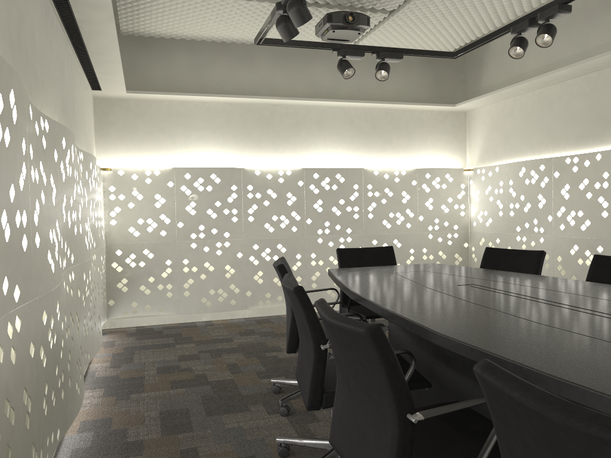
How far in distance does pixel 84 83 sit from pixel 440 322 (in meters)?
3.31

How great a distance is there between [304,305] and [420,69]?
4260 mm

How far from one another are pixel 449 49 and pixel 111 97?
312 cm

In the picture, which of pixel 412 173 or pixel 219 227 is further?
pixel 412 173

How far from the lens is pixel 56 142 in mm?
2194

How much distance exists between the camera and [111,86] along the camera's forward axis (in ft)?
13.8

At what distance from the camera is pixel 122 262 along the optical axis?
454cm

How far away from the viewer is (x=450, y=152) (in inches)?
220

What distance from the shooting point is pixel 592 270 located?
2.75m

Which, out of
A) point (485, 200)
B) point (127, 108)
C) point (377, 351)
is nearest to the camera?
point (377, 351)

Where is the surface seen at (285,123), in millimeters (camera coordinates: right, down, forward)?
(-192, -1010, 5073)

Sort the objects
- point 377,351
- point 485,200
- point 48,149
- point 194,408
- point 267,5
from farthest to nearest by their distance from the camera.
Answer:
point 485,200 > point 267,5 > point 194,408 > point 48,149 > point 377,351

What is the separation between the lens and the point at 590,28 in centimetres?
405

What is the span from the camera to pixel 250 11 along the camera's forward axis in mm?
3915

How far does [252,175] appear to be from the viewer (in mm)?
4860

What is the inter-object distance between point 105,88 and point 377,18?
7.32ft

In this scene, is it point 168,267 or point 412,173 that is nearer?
point 168,267

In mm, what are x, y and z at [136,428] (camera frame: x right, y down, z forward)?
(-803, 948, 2513)

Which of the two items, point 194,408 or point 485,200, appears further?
point 485,200

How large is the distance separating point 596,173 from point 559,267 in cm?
87

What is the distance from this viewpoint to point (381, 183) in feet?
17.2

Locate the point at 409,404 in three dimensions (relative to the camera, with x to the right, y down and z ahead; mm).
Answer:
(242, 408, 1229)

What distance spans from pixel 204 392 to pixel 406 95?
12.2 feet
